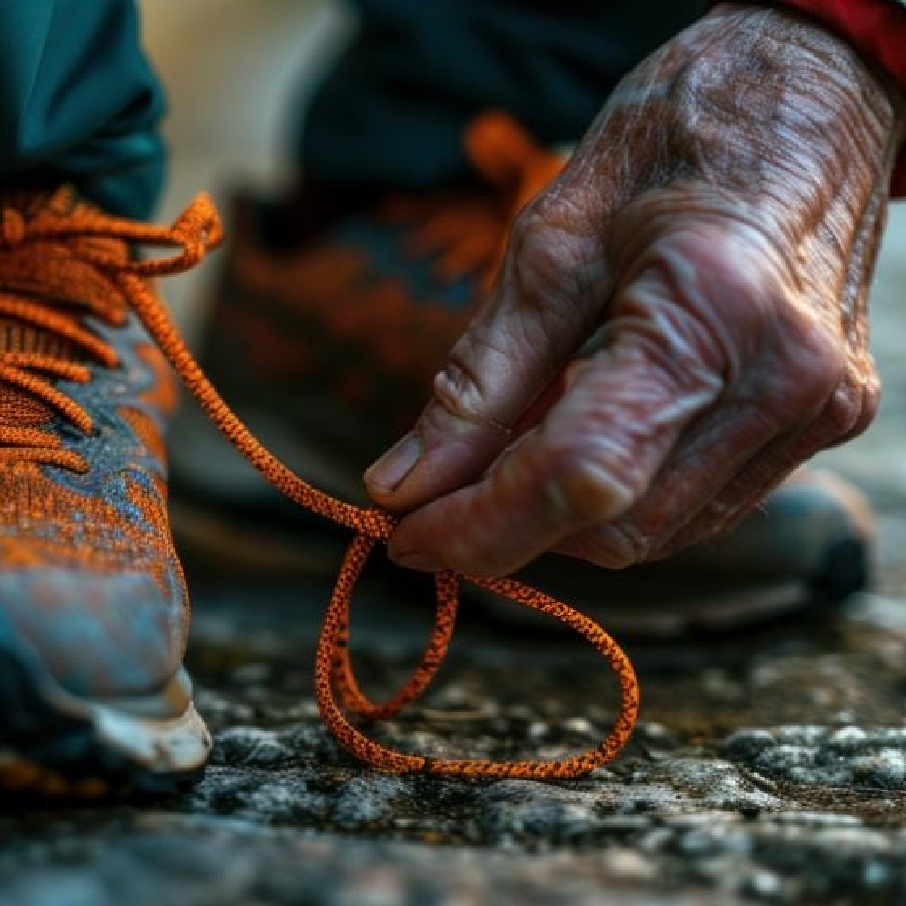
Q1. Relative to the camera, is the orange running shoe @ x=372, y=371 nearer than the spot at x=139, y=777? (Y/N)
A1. N

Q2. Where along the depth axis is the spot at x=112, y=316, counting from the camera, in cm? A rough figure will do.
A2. Approx. 51 cm

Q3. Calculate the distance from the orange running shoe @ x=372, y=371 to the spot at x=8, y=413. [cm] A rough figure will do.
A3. Approx. 22 cm

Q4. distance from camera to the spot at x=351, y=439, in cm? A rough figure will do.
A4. Approx. 69 cm

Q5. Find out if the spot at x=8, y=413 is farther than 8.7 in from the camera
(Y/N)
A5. Y

